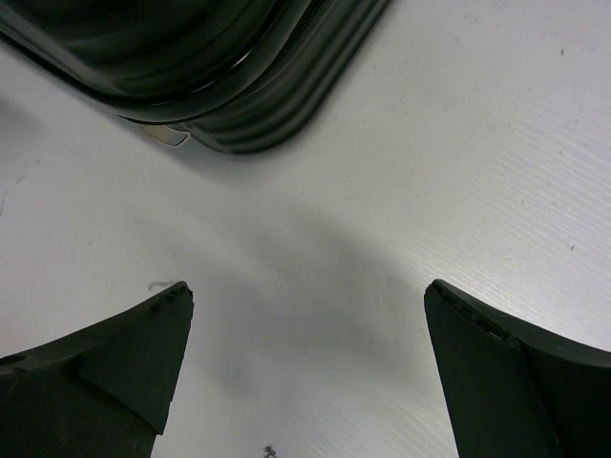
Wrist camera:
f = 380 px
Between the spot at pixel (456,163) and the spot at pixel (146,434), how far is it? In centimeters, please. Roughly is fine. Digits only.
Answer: 22
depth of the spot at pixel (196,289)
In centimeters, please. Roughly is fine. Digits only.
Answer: 27
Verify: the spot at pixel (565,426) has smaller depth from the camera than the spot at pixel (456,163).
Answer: yes
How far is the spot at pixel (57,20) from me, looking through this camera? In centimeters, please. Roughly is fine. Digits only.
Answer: 10
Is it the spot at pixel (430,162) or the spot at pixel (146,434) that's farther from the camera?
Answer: spot at pixel (430,162)
